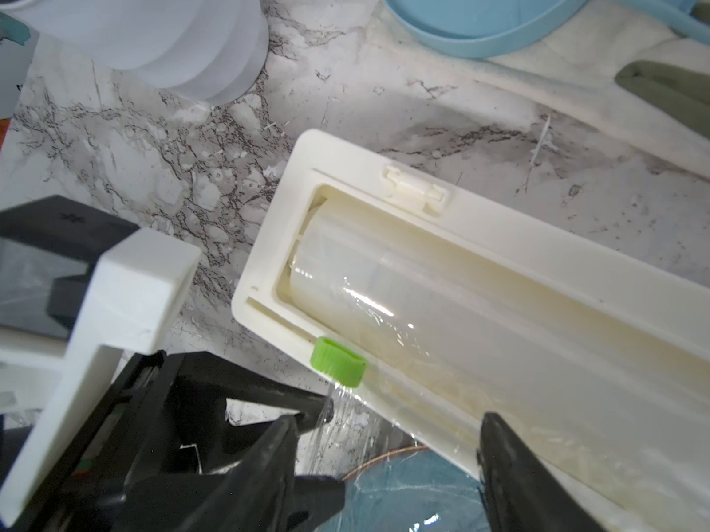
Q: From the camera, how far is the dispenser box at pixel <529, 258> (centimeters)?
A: Approximately 10.5 cm.
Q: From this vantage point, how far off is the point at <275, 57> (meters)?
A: It's about 0.243 m away.
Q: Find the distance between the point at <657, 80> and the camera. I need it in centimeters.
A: It's about 14.5 cm away.
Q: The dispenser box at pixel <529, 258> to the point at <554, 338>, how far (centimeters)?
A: My estimate is 2.8 cm.
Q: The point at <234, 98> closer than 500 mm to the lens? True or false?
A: True
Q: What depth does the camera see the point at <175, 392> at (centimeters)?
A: Roughly 14.7 cm.
